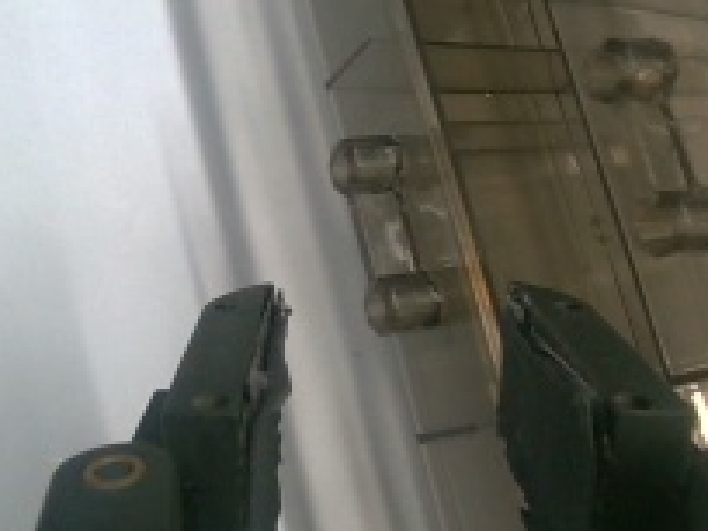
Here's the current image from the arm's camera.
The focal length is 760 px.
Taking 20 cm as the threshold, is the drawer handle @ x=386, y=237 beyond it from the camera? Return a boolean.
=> false
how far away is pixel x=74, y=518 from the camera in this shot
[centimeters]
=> roughly 6.1 cm
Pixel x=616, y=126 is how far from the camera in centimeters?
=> roughly 12.8 cm
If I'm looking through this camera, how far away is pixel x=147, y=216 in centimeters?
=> roughly 17.1 cm
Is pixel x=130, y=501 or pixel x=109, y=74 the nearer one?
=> pixel x=130, y=501
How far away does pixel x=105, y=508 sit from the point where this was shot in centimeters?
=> roughly 6.3 cm
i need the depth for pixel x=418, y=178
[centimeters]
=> roughly 13.3 cm
